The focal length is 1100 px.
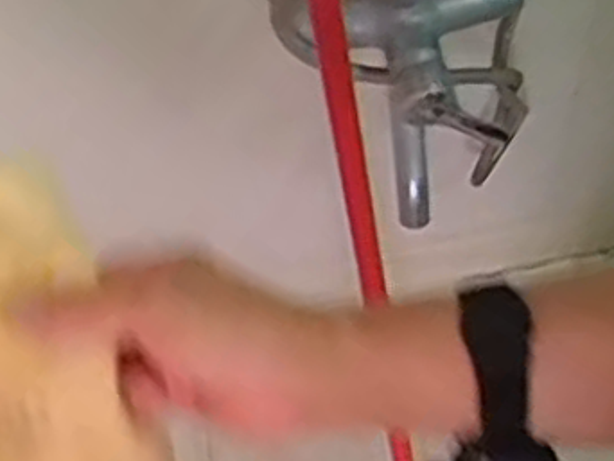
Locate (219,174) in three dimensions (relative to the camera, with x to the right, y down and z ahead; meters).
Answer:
(-0.083, -0.054, 1.077)

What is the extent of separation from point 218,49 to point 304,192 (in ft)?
0.668

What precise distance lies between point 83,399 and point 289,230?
68.6 centimetres

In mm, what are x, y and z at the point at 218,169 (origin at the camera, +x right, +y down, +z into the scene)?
(-85, -59, 1071)

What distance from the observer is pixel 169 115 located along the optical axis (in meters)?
1.010

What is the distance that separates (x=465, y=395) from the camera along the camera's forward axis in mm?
434

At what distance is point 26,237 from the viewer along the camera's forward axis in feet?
1.522

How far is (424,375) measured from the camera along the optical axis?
1.430ft

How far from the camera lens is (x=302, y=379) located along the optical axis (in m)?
0.443

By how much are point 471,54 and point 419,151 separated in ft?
0.385

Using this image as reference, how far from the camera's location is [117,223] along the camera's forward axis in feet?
3.525

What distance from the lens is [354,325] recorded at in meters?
0.439

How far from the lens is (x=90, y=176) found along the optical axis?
1026 millimetres

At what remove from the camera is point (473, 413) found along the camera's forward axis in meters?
0.435

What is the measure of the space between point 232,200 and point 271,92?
134 millimetres

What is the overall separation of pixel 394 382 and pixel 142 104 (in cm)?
60.5

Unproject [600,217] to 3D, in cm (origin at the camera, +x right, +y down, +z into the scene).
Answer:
(37.6, -1.6, 137.8)
